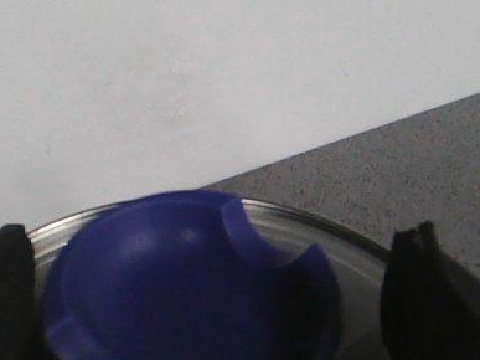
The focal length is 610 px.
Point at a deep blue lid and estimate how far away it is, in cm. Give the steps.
Pixel: (179, 317)
Endpoints: (44, 305), (339, 305)
Size in the image = 339 - 44 = 295 px
Physical size ≈ 5.7 cm
Depth = focal length · physical size / size in the image = 610 · 5.7 / 295 = 11.8 cm
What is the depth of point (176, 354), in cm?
11.9
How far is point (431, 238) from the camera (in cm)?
9.6
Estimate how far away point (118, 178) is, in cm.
42.8
